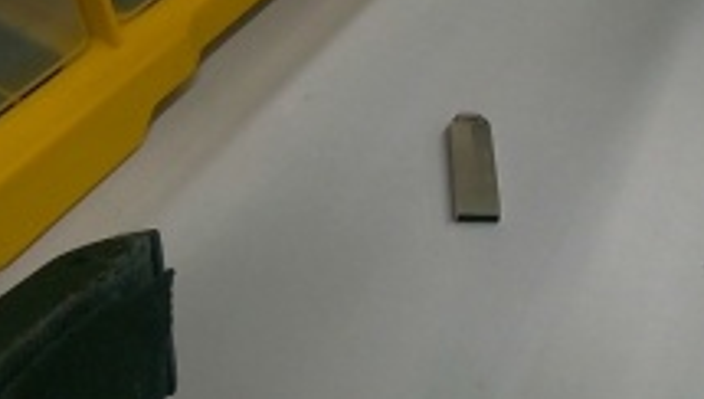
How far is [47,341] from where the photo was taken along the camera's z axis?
0.068m

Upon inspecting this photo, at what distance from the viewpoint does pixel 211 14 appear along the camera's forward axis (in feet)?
0.722

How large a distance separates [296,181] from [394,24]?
78 millimetres

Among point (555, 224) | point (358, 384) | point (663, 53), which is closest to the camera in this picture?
point (358, 384)

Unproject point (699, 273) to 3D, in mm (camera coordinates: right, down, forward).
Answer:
(95, 20, 183)

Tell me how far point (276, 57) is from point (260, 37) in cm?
1.1

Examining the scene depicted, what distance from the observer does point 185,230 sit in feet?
0.641

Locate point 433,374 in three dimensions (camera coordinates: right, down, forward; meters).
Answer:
(0.020, 0.042, 0.168)

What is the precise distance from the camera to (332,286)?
184mm

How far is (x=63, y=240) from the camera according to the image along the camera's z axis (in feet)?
0.633

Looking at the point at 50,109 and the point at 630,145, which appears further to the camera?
the point at 630,145

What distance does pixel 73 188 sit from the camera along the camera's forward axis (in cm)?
19.4

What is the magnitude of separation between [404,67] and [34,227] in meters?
0.118

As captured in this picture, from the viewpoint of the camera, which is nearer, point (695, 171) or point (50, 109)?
point (50, 109)

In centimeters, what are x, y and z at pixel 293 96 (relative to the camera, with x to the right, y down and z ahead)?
(-1.7, -3.2, 22.7)

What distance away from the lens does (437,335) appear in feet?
0.571

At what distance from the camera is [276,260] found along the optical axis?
0.189 metres

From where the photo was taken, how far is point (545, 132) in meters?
0.217

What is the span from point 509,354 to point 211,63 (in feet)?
0.438

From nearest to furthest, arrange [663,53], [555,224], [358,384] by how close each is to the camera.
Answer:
[358,384]
[555,224]
[663,53]

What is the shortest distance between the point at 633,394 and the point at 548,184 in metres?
0.067

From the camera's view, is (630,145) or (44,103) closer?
(44,103)
